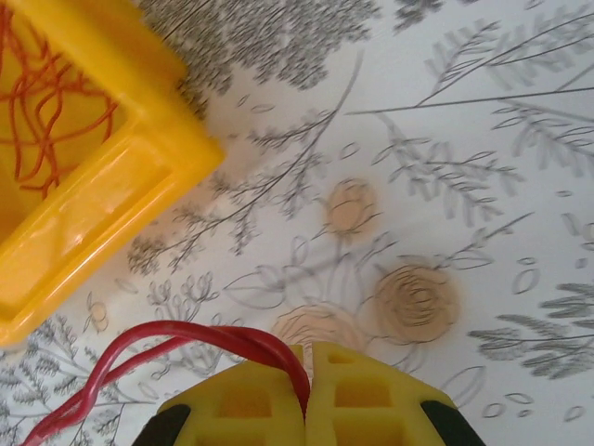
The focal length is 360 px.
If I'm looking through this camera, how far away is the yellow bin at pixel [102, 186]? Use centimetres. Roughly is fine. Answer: 12 centimetres
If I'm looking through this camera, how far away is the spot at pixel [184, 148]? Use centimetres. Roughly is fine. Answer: 11 centimetres
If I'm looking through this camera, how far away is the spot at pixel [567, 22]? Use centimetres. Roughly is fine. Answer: 11 centimetres
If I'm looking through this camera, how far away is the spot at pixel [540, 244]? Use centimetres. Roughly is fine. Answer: 11 centimetres
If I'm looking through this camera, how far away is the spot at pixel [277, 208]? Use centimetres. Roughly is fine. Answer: 14 centimetres
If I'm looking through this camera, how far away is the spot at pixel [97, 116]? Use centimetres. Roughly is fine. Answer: 17 centimetres
